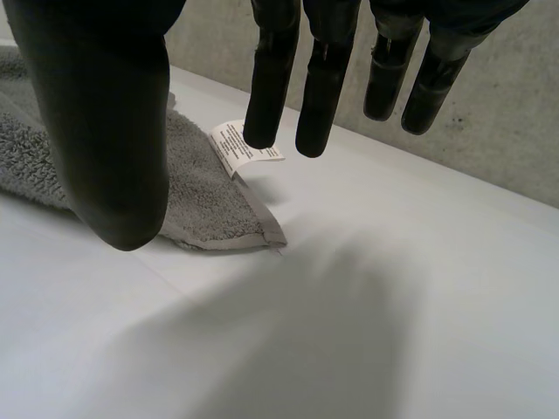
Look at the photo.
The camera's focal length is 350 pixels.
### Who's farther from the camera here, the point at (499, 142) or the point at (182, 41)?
The point at (182, 41) is more distant.

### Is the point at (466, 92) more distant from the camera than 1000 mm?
No

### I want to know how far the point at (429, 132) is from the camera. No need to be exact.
About 584 mm.

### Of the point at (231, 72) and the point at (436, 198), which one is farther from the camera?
Looks like the point at (231, 72).

